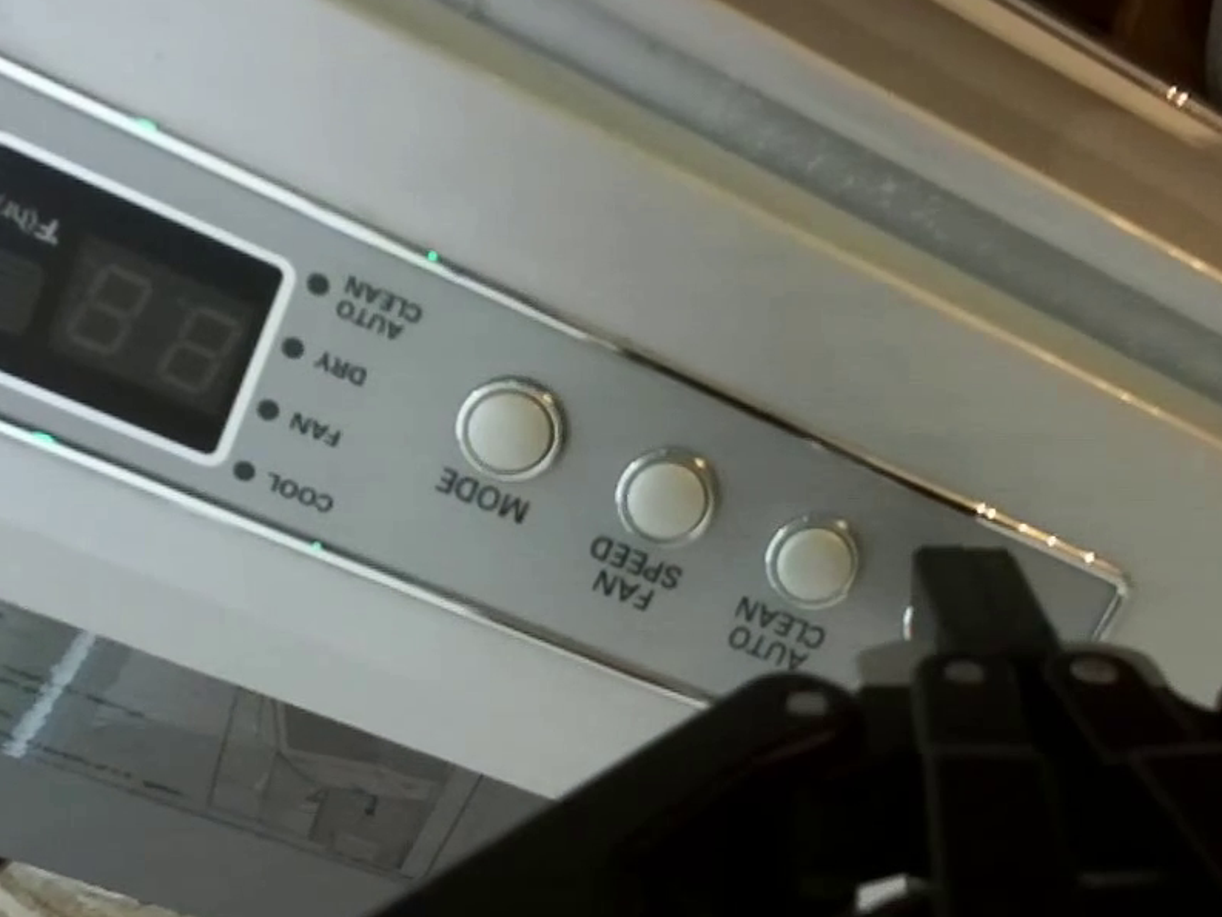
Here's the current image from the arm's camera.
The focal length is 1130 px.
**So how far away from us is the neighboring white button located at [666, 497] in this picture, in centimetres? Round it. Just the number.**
17

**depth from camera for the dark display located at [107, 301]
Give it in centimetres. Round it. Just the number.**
16

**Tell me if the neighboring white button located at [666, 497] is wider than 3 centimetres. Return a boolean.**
false

